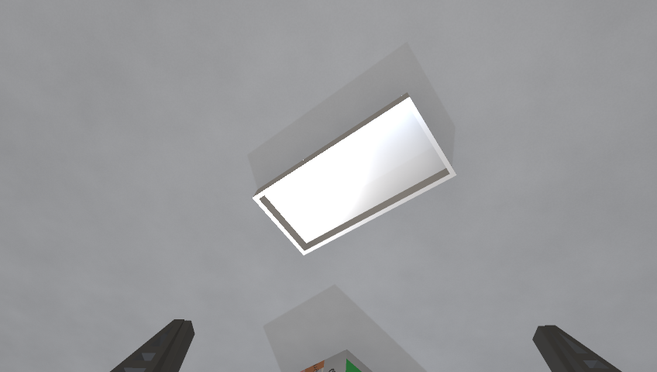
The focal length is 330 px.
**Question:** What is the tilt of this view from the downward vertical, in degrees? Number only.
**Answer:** 28

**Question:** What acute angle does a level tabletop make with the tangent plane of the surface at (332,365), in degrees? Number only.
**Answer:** 90

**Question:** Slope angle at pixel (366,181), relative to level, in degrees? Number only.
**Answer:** 0

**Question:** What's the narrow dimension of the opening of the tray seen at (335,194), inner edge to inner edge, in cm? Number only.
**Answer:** 4

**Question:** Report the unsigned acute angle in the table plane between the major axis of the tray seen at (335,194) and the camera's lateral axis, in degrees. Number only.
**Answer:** 36

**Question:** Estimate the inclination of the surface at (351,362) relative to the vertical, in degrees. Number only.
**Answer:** 0

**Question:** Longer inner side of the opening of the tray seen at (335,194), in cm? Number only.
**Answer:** 10

